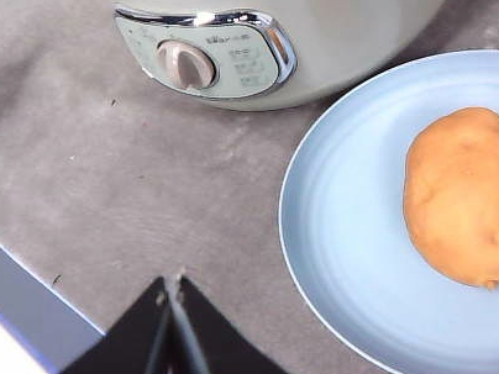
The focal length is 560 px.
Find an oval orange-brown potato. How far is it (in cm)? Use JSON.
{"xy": [471, 188], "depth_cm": 26.6}
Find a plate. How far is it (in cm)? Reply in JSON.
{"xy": [442, 333], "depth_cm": 29.3}
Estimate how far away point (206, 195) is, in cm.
39.6
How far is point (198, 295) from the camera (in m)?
0.120
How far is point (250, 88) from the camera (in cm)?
34.6
